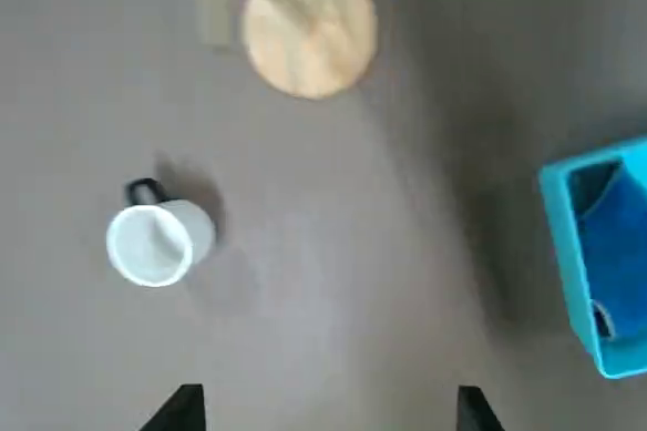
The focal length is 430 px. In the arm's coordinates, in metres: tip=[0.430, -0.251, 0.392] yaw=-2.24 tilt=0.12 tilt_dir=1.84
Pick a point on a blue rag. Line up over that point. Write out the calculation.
Blue rag: pixel (618, 234)
Where the gripper would land: (376, 223)
Gap right in the image ≈ 0.273 m
Gap up in the image ≈ -0.003 m
Image right, in the arm's axes = (cos(yaw), sin(yaw)) = (cos(-2.24), sin(-2.24)) = (-0.620, -0.784)
Image up, in the arm's axes = (-sin(yaw), cos(yaw)) = (0.784, -0.620)
Move = gap right × image right + gap up × image up = 0.273 × (-0.620, -0.784) + (-0.003) × (0.784, -0.620) = (-0.172, -0.212) m
Target = tip + move = (0.430, -0.251) + (-0.172, -0.212) = (0.258, -0.463) m
Length of the move = √((-0.172)² + (-0.212)²) = 0.273 m
Lined up to begin with (within 0.02 m)? 0.273 ≥ 0.02, so no
